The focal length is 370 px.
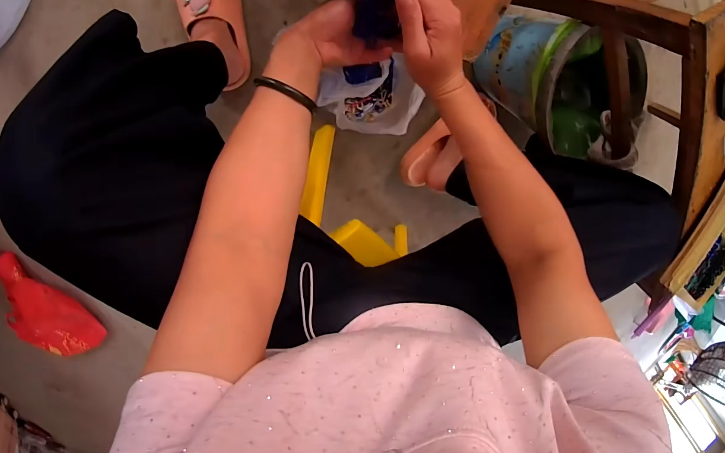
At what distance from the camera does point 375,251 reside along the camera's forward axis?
536mm

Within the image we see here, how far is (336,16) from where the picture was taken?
33.2 cm

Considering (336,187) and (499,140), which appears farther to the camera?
(336,187)

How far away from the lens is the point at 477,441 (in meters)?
0.16

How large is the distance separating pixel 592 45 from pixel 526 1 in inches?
5.14

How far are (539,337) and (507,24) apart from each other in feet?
1.88

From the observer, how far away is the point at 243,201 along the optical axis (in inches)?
10.87

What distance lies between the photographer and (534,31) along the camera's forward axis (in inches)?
19.56

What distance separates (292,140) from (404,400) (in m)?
0.23

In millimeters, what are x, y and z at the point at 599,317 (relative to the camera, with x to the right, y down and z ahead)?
(215, 90, 277)

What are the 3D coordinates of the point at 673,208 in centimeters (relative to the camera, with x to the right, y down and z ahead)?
(48.6, -1.3, 41.8)

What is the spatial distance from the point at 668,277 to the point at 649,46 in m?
0.82

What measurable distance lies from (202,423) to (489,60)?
695 millimetres

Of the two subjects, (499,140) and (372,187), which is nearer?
(499,140)

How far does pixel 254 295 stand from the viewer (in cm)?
25.9

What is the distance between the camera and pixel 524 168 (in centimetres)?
33.4

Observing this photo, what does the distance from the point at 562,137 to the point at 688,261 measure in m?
0.31

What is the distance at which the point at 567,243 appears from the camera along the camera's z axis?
32.2 cm

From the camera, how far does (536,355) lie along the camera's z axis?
28.3 centimetres

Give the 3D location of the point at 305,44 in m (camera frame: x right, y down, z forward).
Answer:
(-0.061, -0.185, 0.336)
